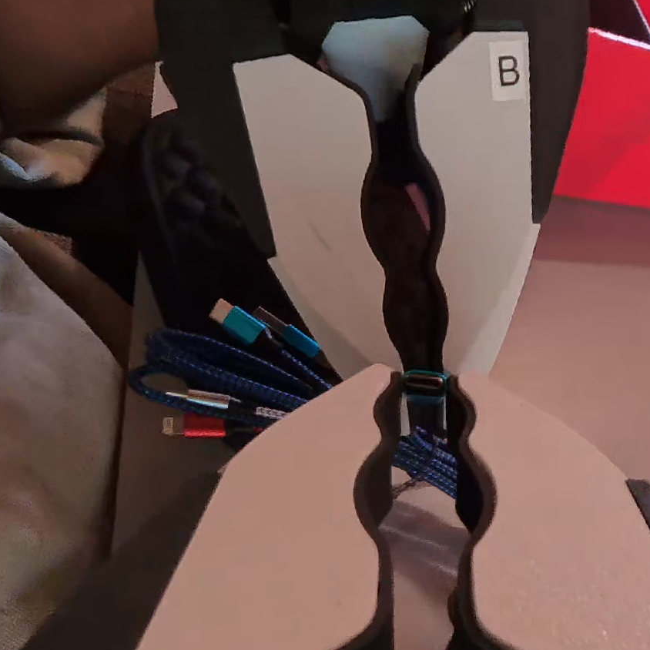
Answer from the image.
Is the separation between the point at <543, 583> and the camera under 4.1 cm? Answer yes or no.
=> No.
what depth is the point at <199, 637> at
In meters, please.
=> Approximately 0.069 m.
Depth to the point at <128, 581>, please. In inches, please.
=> Estimated at 3.1 in.
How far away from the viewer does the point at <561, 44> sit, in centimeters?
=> About 14.0 cm.
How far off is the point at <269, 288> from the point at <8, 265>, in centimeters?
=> Around 9.8 cm, point to point.
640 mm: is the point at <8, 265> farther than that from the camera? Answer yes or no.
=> No.
